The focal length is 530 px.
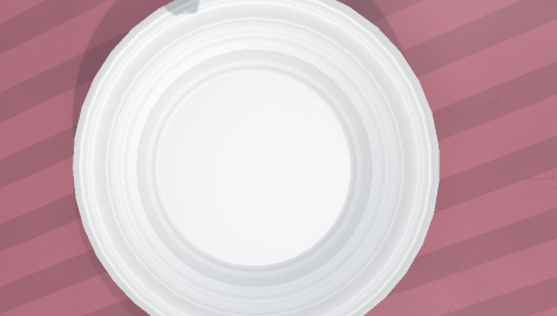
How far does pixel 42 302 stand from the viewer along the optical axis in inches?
11.18

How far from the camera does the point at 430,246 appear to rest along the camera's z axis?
27.1 centimetres

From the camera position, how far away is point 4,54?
279mm

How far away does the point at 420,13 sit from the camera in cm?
26.6

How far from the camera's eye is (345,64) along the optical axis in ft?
0.839

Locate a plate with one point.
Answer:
[256, 165]

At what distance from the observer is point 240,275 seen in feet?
0.887

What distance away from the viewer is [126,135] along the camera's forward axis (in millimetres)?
264
